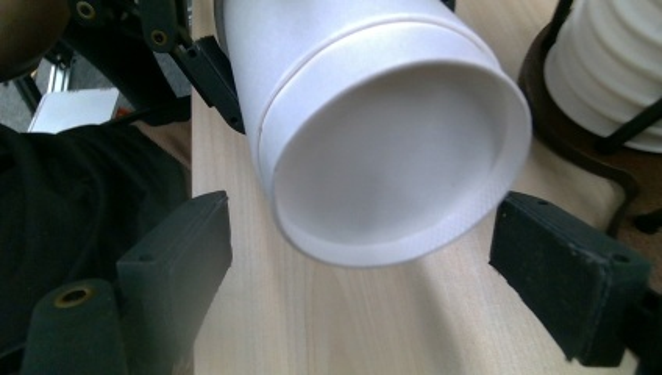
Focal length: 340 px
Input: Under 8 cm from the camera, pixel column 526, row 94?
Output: No.
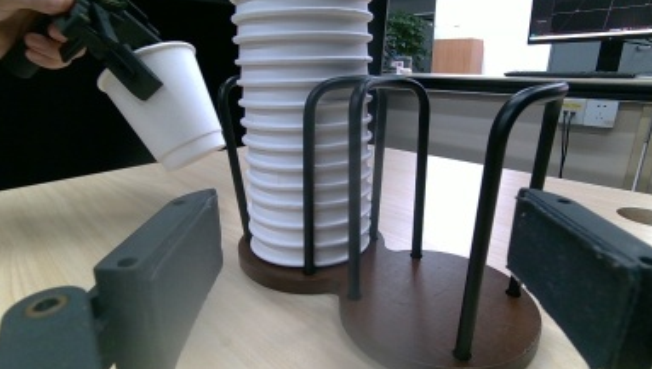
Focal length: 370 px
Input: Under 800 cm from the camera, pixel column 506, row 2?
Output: Yes.
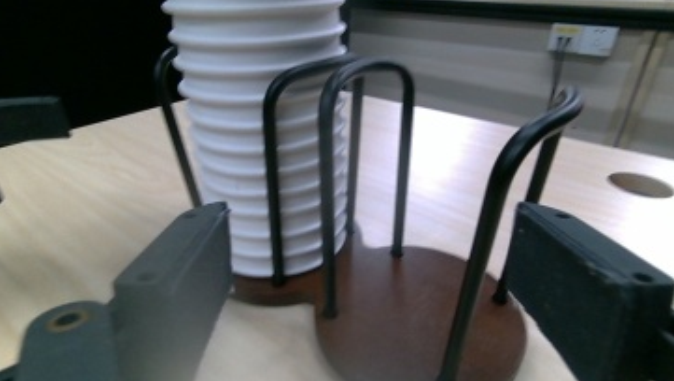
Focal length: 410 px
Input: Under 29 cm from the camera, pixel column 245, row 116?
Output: Yes.
